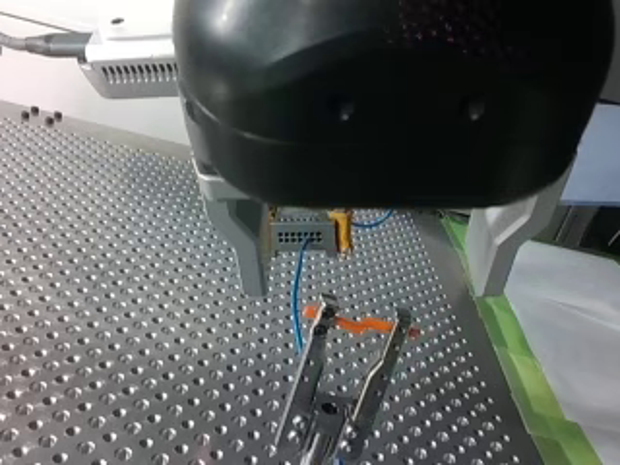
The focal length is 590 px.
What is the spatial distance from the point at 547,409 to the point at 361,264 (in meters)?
0.232

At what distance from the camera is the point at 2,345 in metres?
0.377

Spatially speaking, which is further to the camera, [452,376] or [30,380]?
[452,376]

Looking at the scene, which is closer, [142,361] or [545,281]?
[142,361]

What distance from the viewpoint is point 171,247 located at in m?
0.548

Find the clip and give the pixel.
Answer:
[351, 336]

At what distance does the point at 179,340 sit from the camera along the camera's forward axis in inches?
16.81

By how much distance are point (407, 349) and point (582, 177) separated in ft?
1.810

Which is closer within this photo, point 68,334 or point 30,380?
point 30,380

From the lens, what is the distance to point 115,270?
0.489m

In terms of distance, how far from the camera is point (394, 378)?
0.445 meters

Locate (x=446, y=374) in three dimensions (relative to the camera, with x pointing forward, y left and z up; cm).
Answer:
(46.8, -11.0, -11.5)

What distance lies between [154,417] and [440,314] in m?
0.301

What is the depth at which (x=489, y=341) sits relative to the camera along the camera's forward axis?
0.535 metres

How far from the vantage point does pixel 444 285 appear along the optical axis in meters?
0.621

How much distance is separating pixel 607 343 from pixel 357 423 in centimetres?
51.9

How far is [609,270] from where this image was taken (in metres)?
0.834

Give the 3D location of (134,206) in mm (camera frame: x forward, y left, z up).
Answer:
(608, 179, 26)
